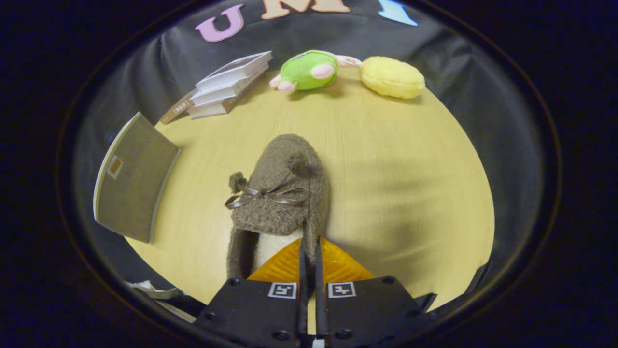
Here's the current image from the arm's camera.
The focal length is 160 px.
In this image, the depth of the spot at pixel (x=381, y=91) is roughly 28.5 cm.
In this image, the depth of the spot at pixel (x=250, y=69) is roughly 29.4 cm.
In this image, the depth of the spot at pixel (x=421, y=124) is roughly 24.7 cm.
